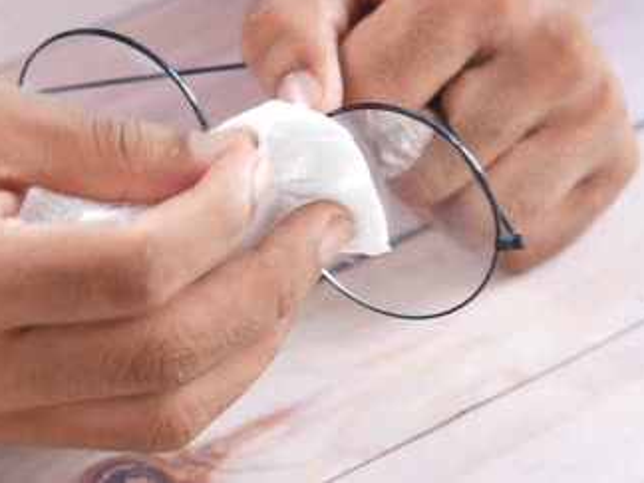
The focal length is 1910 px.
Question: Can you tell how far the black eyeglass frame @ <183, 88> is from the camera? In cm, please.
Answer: approx. 47.5cm

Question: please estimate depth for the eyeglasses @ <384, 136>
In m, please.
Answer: approx. 0.483m

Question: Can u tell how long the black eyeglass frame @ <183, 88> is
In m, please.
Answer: approx. 0.132m

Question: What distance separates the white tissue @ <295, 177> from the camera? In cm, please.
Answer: approx. 45.2cm

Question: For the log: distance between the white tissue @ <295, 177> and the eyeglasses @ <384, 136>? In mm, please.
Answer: approx. 40mm

